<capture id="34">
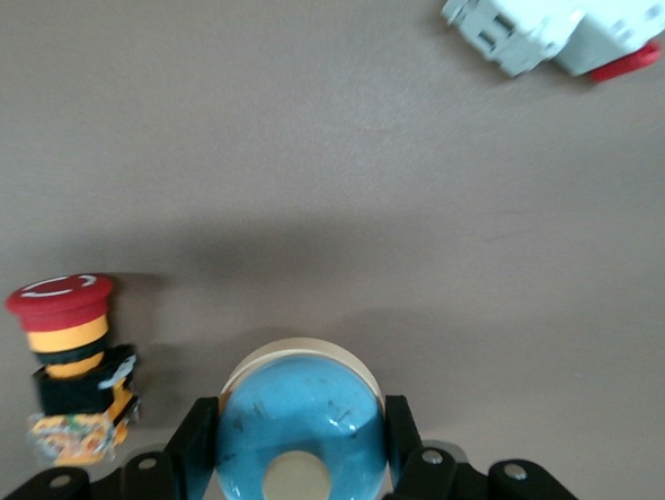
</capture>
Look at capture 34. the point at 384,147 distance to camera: 190mm
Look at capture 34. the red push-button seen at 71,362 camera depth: 175mm
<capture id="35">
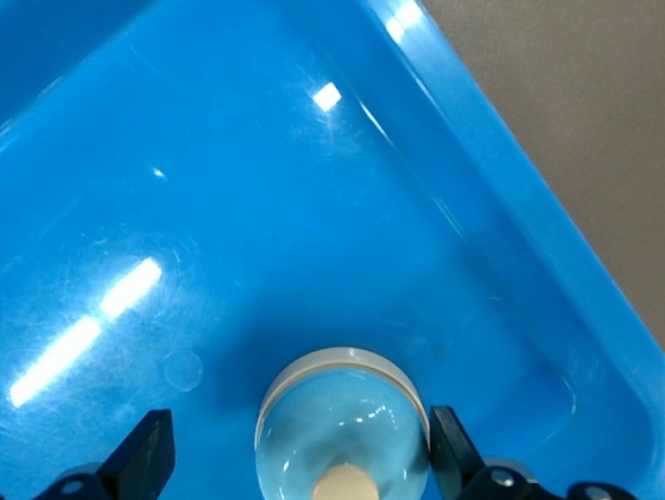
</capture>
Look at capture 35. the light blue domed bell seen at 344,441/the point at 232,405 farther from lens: the point at 232,405
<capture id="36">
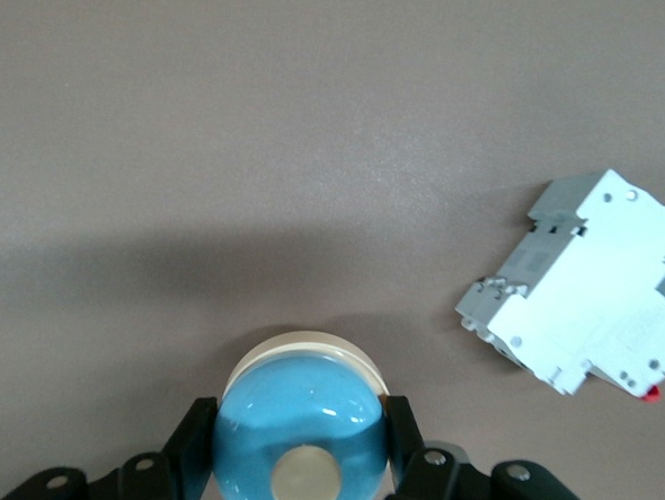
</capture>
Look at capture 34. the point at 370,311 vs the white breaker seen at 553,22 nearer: the white breaker seen at 553,22
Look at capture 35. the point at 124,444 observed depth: 122mm
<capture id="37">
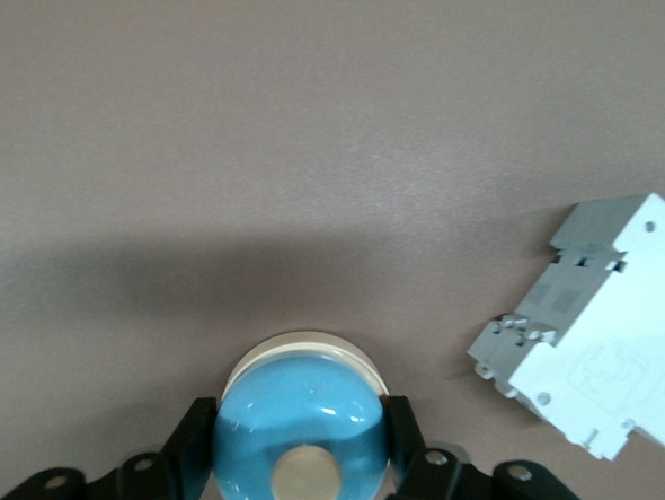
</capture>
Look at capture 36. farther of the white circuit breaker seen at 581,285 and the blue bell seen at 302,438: the white circuit breaker
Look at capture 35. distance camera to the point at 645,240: 166mm
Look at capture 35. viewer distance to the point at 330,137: 157mm
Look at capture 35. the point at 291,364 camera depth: 164mm
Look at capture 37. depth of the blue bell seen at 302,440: 127mm
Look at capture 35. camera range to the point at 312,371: 151mm
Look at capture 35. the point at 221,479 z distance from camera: 171mm
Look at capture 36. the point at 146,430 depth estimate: 184mm
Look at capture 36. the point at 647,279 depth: 159mm
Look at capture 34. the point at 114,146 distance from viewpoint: 188mm
